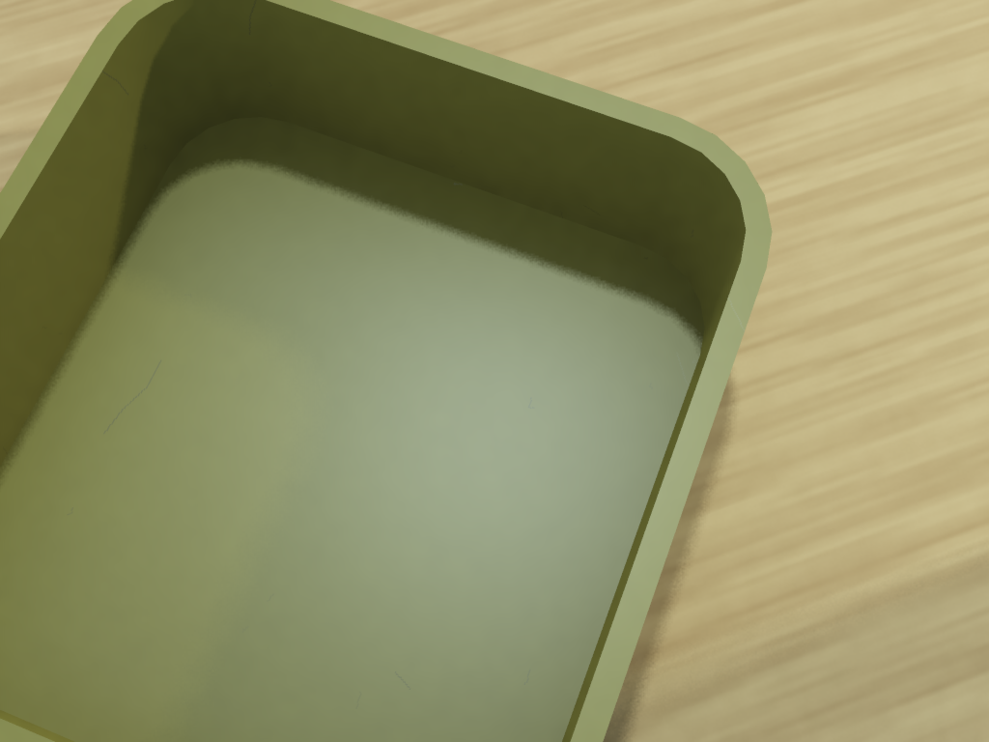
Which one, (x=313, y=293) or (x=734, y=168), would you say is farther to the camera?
(x=313, y=293)

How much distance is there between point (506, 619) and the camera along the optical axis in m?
0.279

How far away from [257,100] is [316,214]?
3.3 cm

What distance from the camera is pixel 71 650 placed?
27.5 centimetres

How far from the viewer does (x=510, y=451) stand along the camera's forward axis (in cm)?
29.4

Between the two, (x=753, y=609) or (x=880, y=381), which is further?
(x=880, y=381)

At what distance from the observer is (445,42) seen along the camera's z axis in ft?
0.905

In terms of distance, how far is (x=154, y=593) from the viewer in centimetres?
28.0

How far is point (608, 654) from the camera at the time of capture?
227mm

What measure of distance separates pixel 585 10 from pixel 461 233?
0.256ft

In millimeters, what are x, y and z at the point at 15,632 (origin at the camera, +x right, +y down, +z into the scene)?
(-105, 57, 277)

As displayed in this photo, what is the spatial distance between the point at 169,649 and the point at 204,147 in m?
0.127

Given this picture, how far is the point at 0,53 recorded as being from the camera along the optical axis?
336 millimetres

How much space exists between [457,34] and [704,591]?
162 millimetres

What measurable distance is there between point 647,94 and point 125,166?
0.445 ft

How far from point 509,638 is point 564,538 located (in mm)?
26

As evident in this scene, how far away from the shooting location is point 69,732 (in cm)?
26.9

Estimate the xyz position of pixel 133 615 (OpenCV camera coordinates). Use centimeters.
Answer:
(-8.0, 5.4, 27.8)

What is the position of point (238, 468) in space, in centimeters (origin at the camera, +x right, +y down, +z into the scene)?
(-5.9, 2.2, 29.1)

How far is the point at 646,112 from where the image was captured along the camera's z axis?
0.270 metres

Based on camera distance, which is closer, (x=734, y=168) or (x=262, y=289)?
(x=734, y=168)
